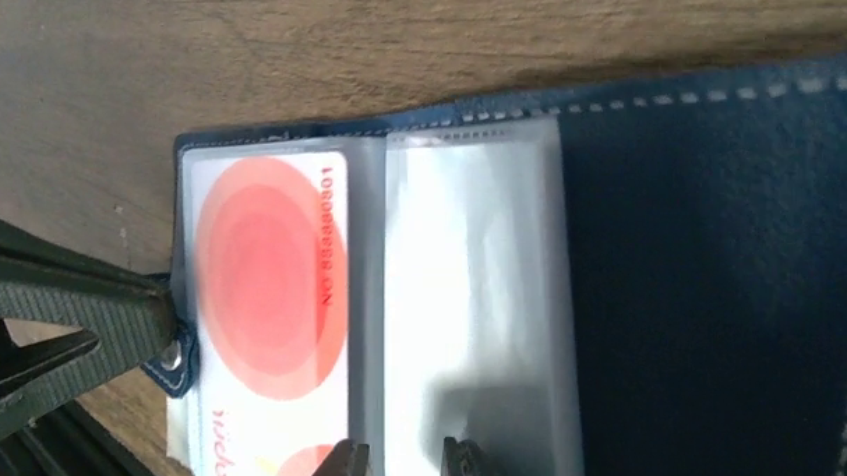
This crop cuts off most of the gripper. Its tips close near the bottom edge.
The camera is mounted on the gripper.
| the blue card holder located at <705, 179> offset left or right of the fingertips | 4.1 cm to the right. |
